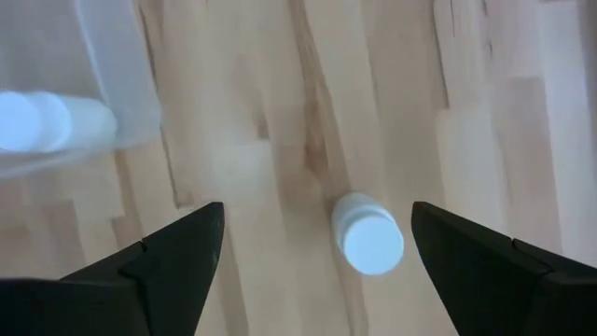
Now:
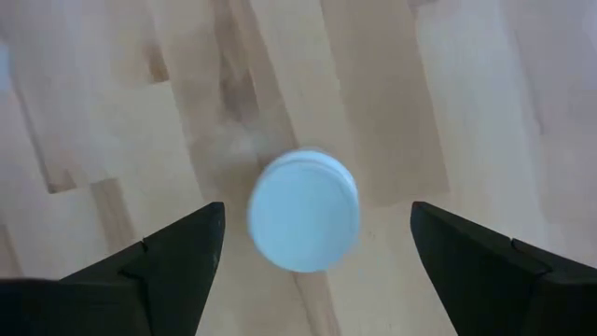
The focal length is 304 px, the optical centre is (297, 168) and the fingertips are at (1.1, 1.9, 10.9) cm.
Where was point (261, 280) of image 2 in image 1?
[317, 279]
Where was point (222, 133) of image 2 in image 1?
[302, 179]
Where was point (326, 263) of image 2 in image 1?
[379, 270]
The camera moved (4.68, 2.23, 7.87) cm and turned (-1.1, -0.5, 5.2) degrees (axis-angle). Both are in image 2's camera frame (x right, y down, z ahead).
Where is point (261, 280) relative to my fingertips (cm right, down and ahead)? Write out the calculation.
In image 1: (317, 279)
Lens distortion: small
Corrected for the turn = (317, 279) rotated by (1.1, 0.5, -5.2) degrees = (329, 270)
Parallax in x = 329 − 261 = 68 px
Pixels from centre = 329 − 297 = 32 px
Depth = (focal length × move right − pixels from centre × move ahead) ÷ parallax = (304 × 4.68 − 32 × 7.87) ÷ 68 = (1422.72 − 251.84) ÷ 68 = 1170.88 ÷ 68 = 17.2 cm
Right of the camera = (x − centre x) × depth ÷ focal length = (261 − 297) × 17.2 ÷ 304 = -2.0 cm
Down from the camera = (y − centre y) × depth ÷ focal length = (280 − 168) × 17.2 ÷ 304 = 6.3 cm
From the fingertips = (right, down, depth) − fingertips = (-2.0, 6.3, 17.2) − (1.1, 1.9, 10.9) = (-3.1, 4.4, 6.3) cm
Between the fingers? no
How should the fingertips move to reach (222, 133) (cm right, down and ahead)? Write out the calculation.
In image 1: (302, 179)
Lens distortion: small
Corrected for the turn = (302, 179) rotated by (1.1, 0.5, -5.2) degrees = (305, 173)
Parallax in x = 305 − 222 = 83 px
Pixels from centre = 305 − 297 = 8 px
Depth = (focal length × move right − pixels from centre × move ahead) ÷ parallax = (304 × 4.68 − 8 × 7.87) ÷ 83 = (1422.72 − 62.96) ÷ 83 = 1359.76 ÷ 83 = 16.4 cm
Right of the camera = (x − centre x) × depth ÷ focal length = (222 − 297) × 16.4 ÷ 304 = -4.0 cm
Down from the camera = (y − centre y) × depth ÷ focal length = (133 − 168) × 16.4 ÷ 304 = -1.9 cm
From the fingertips = (right, down, depth) − fingertips = (-4.0, -1.9, 16.4) − (1.1, 1.9, 10.9) = (-5.1, -3.8, 5.5) cm
Between the fingers? no
